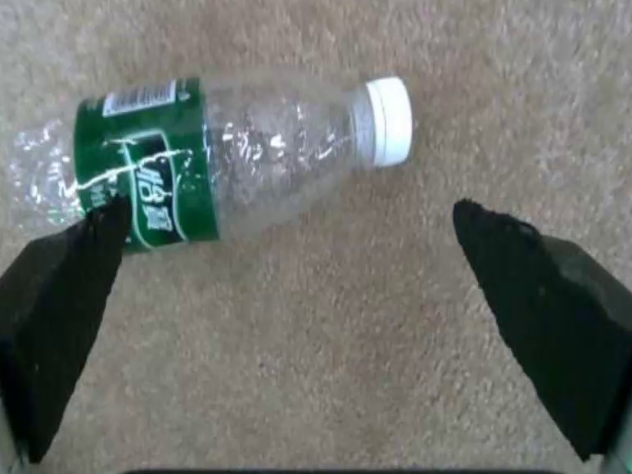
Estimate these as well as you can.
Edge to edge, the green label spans 5.3 cm.
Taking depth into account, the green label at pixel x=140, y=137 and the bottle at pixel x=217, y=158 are 3.2 cm apart.
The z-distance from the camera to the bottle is 16.7 cm.
